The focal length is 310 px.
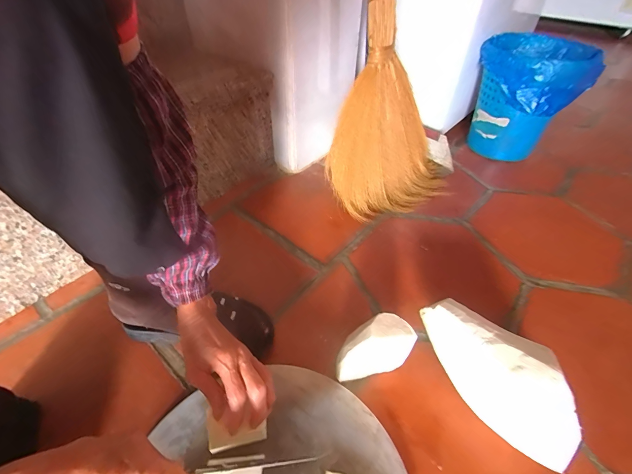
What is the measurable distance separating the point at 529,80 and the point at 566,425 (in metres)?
0.612

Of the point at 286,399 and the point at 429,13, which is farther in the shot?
the point at 429,13

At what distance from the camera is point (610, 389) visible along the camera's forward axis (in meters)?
0.411

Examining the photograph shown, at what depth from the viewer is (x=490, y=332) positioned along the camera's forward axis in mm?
359

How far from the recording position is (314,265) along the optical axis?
561mm

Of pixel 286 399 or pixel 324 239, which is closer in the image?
pixel 286 399

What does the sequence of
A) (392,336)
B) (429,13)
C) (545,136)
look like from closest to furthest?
1. (392,336)
2. (429,13)
3. (545,136)

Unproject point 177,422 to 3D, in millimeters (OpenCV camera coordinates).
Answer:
(-166, 223, 369)

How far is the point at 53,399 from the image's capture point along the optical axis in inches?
16.26

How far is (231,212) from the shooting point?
63.7 centimetres

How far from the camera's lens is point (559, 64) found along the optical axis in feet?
1.919

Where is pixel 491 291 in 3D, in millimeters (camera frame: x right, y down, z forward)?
(291, 90, 509)

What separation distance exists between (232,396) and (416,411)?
0.751ft

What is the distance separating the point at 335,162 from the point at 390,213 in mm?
158

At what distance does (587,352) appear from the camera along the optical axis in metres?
0.437

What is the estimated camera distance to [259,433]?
13.78 inches

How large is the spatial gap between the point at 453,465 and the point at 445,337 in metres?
0.136

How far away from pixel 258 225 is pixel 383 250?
0.826 ft

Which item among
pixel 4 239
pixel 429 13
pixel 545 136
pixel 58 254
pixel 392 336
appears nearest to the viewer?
pixel 392 336

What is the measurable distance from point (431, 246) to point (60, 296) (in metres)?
0.639

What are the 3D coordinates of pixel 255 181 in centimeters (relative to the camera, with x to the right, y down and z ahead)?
(-14.0, -12.9, 71.3)

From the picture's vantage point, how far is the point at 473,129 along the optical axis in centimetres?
79.4

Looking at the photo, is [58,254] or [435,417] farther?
[58,254]
